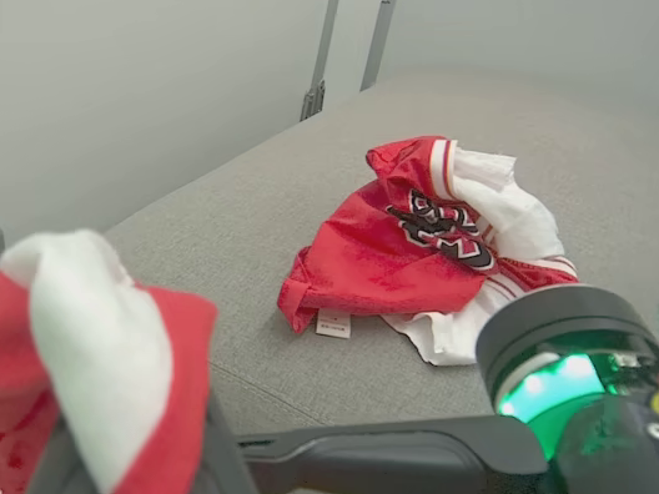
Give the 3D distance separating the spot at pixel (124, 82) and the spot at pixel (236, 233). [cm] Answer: 43.9 centimeters
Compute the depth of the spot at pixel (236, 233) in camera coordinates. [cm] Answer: 57.8 centimeters
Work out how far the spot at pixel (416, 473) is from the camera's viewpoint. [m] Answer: 0.133 meters
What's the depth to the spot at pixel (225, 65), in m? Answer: 1.147 meters
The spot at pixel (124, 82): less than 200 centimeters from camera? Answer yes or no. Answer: yes
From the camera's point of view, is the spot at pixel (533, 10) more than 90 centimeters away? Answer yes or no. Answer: yes
